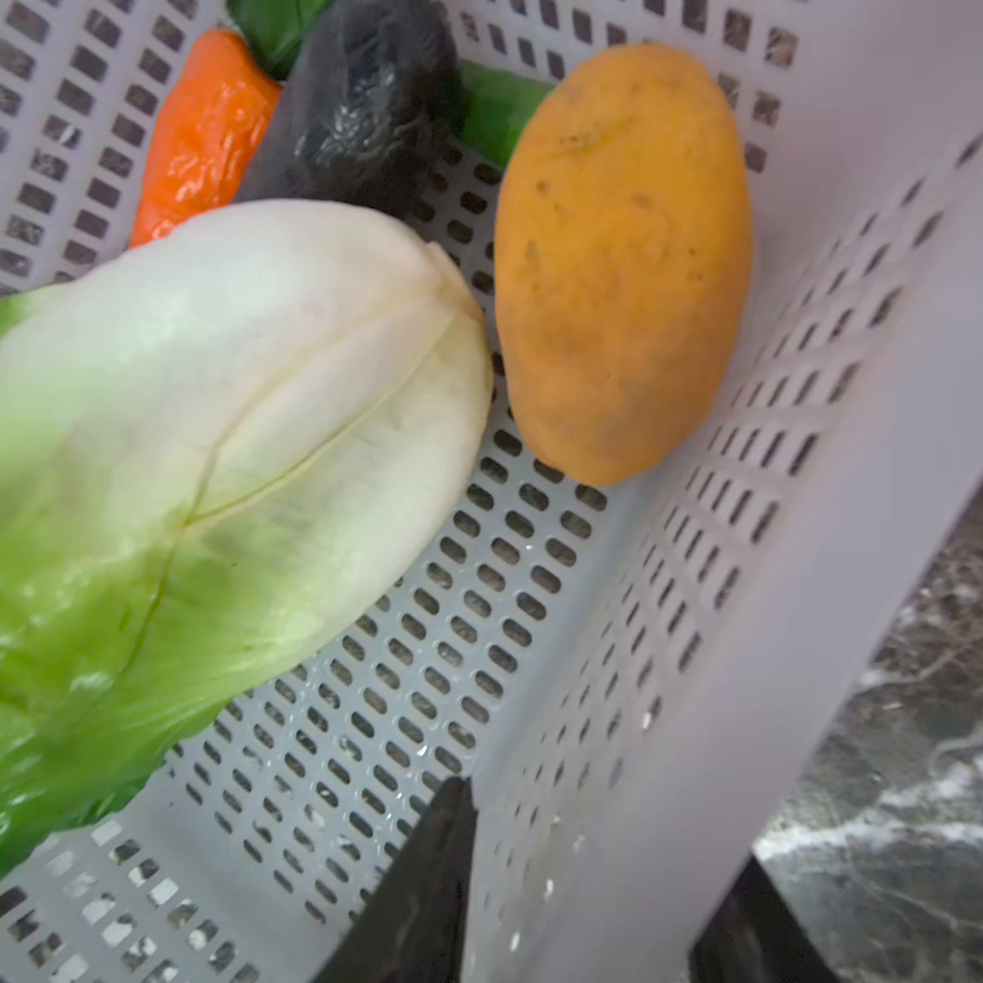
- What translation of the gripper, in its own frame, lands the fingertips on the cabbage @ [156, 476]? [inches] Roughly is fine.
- Left 3 in / up 2 in / forward 1 in.
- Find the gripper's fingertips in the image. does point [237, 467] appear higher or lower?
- Higher.
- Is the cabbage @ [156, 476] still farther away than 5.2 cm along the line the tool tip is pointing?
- No.
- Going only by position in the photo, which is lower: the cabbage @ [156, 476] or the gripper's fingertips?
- The gripper's fingertips.
